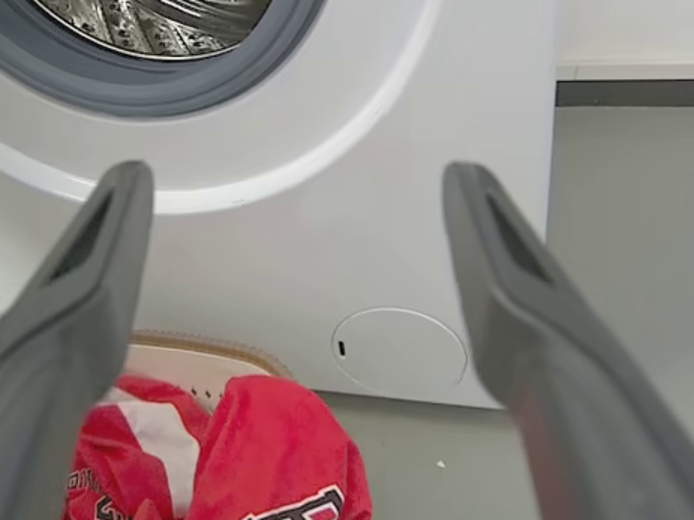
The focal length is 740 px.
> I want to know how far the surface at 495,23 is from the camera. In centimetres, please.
44.4
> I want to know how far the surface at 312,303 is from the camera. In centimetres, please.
63.2
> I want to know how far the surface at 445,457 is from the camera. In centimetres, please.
69.1
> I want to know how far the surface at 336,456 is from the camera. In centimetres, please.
46.1
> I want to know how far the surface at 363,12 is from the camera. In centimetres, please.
47.2
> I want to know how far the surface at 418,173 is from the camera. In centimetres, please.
52.7
